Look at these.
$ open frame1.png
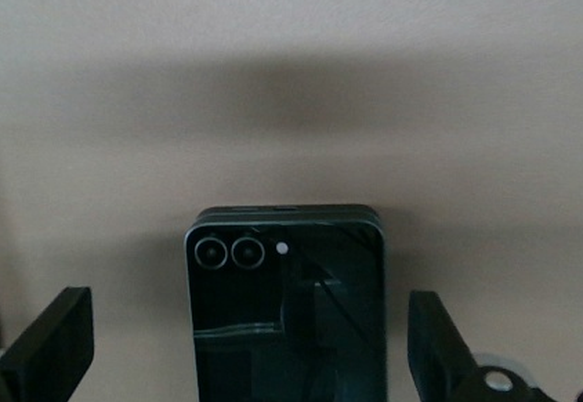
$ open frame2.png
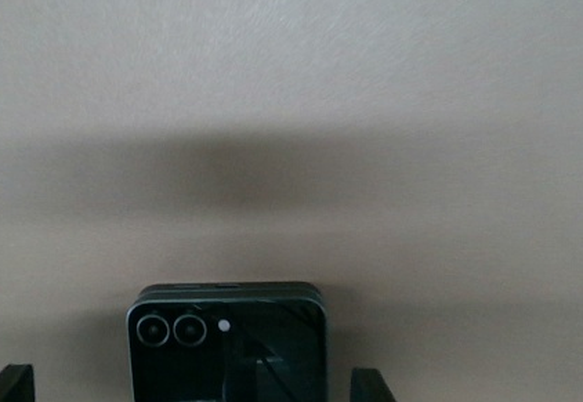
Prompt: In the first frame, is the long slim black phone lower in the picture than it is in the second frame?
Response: No.

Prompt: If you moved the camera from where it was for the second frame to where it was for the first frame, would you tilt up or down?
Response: Down.

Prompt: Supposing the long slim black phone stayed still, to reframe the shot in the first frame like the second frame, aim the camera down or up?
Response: Up.

